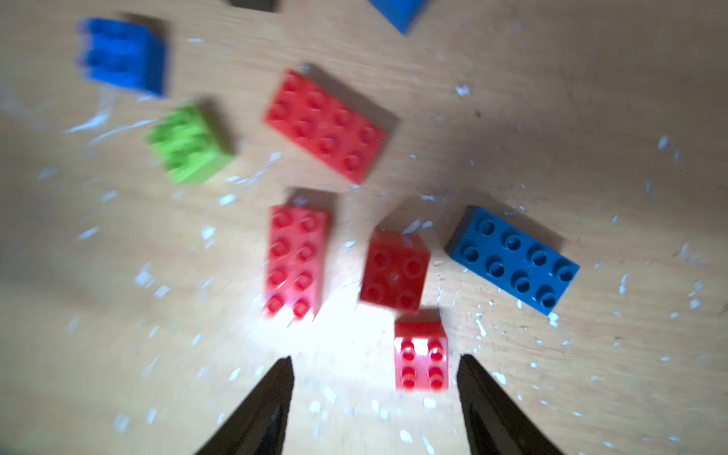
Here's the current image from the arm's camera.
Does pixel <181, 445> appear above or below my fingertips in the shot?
Pixel <181, 445> appears below the fingertips in the shot.
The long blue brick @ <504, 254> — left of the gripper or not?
no
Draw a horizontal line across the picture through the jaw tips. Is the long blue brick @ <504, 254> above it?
Yes.
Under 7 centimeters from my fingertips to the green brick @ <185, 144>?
no
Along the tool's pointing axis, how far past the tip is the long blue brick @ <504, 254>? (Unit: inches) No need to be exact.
That'd be 2 inches.
